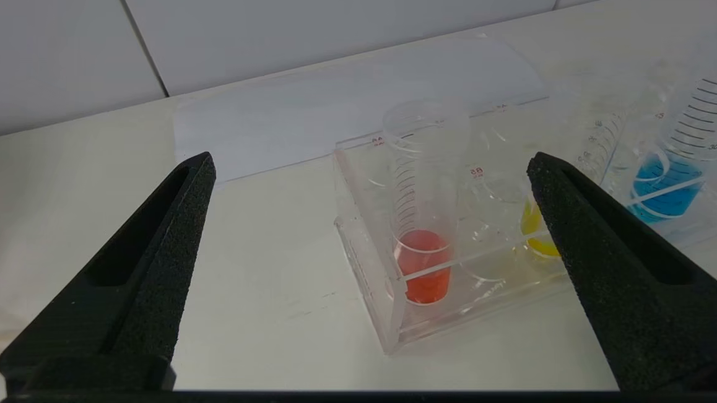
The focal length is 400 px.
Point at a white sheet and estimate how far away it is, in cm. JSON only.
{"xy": [343, 106], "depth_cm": 33.5}
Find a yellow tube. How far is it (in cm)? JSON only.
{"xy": [534, 236], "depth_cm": 20.2}
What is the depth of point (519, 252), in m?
0.244
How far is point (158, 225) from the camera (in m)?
0.090
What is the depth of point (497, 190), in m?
0.276
